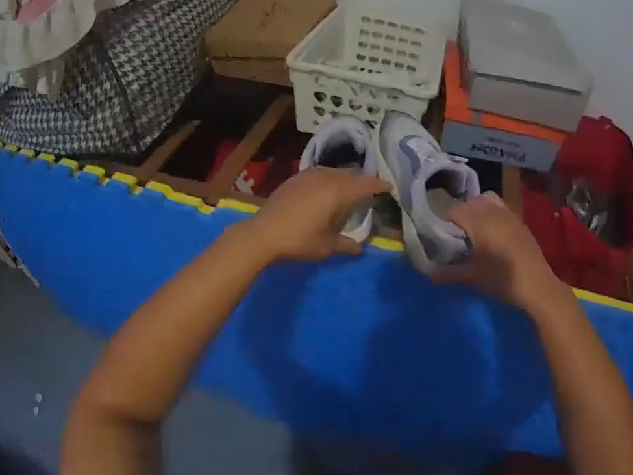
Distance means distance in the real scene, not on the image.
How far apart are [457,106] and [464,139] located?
0.066 m

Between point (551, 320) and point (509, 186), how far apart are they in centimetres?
47.9

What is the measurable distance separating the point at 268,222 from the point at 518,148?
574mm

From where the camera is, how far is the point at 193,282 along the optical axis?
0.991 ft

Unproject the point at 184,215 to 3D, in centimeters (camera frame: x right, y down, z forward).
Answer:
(-19.1, -3.1, 56.1)

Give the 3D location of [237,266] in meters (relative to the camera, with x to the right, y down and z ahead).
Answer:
(-0.062, 0.023, 0.314)

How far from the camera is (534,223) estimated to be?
84.5 cm

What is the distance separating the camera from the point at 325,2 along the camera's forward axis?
2.648 ft

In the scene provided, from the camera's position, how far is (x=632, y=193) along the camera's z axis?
2.391 ft

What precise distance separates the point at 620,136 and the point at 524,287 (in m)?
0.765

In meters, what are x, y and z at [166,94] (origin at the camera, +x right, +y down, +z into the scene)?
(-0.281, -0.264, 0.676)

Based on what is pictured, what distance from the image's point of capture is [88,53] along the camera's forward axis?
20.89 inches

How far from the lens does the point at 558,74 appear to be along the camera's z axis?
0.550m

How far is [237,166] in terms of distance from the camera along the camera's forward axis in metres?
0.722

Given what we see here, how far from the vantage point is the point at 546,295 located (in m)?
0.284

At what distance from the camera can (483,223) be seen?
1.055ft
